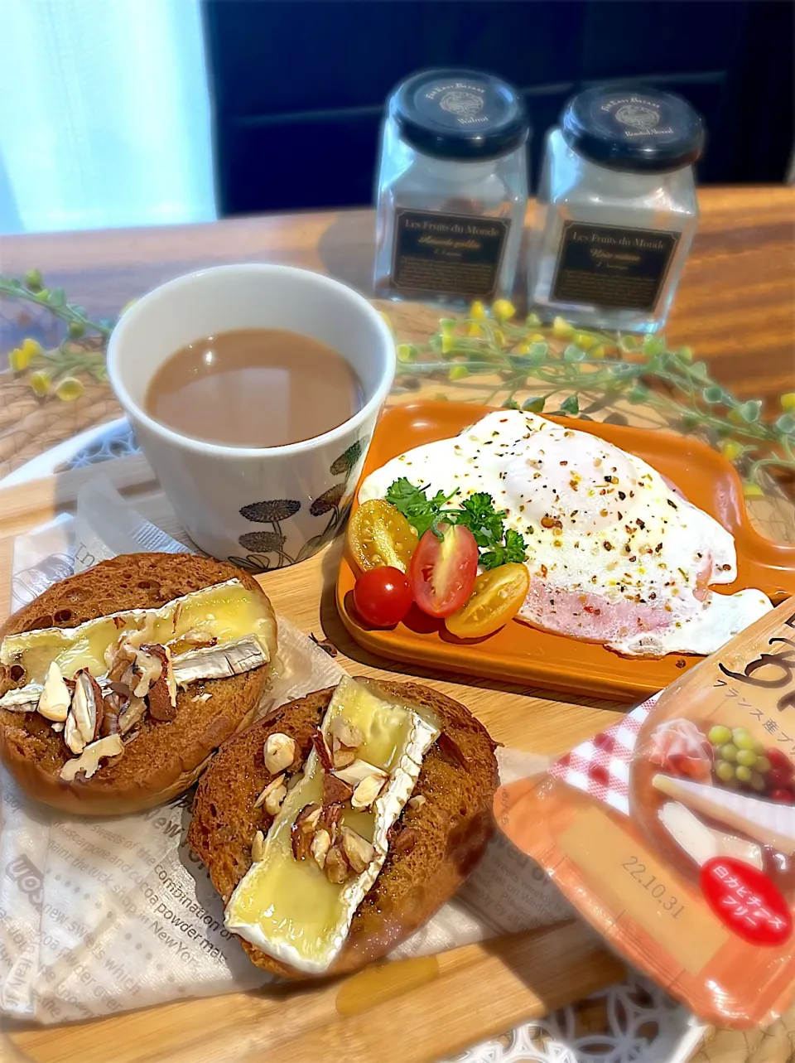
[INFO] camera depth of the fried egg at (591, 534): 15.9 inches.
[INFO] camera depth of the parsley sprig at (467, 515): 15.6 inches.
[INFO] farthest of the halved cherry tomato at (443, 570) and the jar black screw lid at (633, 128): The jar black screw lid.
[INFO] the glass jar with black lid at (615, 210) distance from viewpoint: 18.0 inches.
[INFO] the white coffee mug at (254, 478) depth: 14.0 inches.
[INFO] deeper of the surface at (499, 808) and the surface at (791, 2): The surface at (791, 2).
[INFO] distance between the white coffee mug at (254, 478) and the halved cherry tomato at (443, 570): 2.6 inches.
